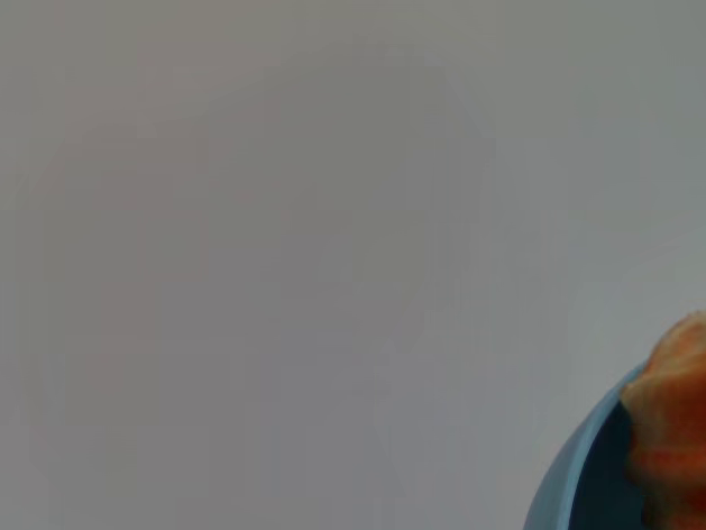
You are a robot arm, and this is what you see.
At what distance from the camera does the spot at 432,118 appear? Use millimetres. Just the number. 319
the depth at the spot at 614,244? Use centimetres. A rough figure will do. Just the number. 43
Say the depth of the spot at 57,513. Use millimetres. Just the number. 233
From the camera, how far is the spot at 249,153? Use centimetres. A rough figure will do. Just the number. 26
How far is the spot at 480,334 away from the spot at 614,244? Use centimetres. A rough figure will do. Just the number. 13
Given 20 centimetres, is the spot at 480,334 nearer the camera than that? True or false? false
